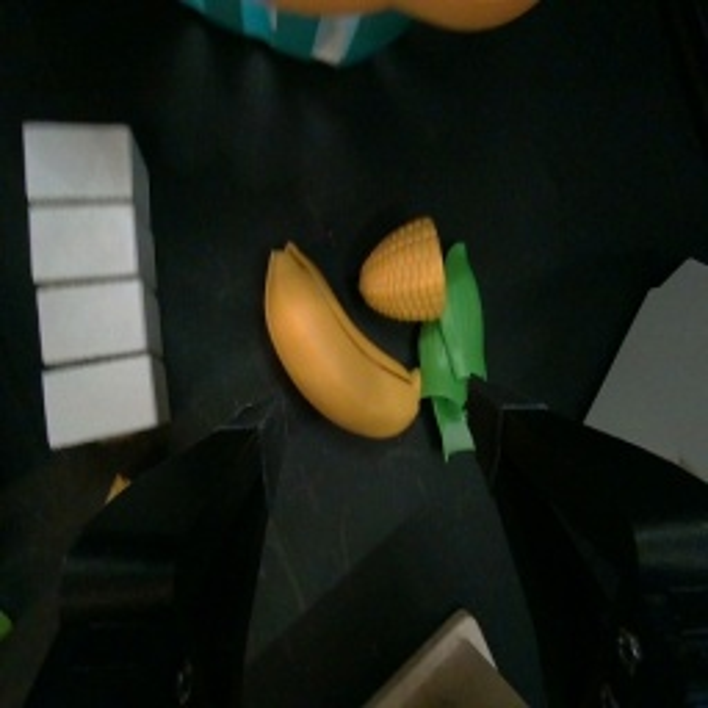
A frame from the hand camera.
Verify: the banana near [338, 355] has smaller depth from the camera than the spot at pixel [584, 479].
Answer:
nope
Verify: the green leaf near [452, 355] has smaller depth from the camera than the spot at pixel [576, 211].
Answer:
yep
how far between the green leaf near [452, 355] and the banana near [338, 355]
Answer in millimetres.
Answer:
59 millimetres
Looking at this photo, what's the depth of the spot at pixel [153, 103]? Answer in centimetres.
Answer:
20.1 centimetres
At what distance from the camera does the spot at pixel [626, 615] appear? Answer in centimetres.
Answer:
7.4 centimetres
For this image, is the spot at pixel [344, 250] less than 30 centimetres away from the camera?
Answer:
yep
